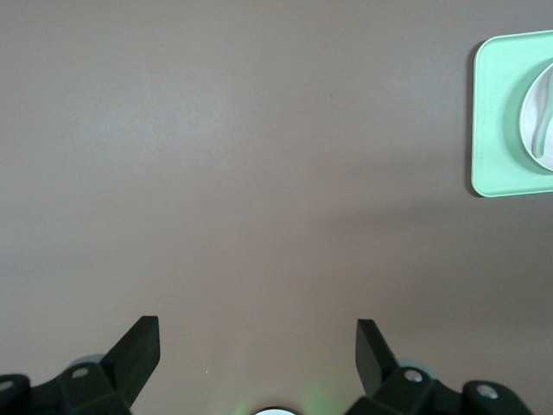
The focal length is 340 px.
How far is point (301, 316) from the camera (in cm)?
65.9
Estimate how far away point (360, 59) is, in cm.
56.0
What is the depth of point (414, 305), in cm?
65.0
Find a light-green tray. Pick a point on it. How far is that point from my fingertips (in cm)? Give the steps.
Where the fingertips would meet: at (258, 337), depth ≈ 16.4 cm
Light-green tray: at (510, 62), depth ≈ 55.4 cm
Forward = object depth - fingertip depth = 55.4 - 16.4 = 39.0 cm
Right of the fingertips ≈ 39.6 cm
Down from the fingertips ≈ -31.0 cm
Straight-line distance = √(forward² + right² + down²) = √(39.0² + 39.6² + (-31.0)²) = 63.6 cm
